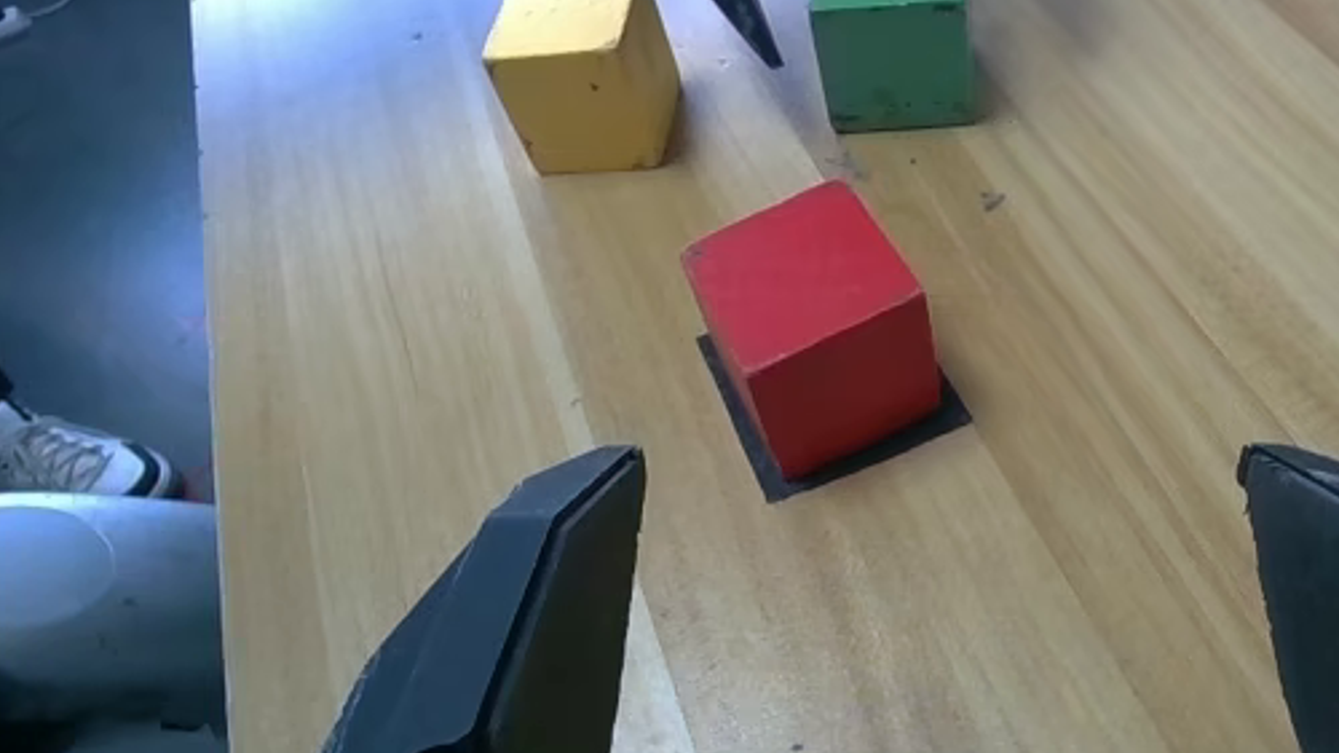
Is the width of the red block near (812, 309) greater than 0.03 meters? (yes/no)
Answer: yes
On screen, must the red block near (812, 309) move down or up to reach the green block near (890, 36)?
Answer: up
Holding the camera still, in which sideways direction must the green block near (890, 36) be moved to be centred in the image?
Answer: left
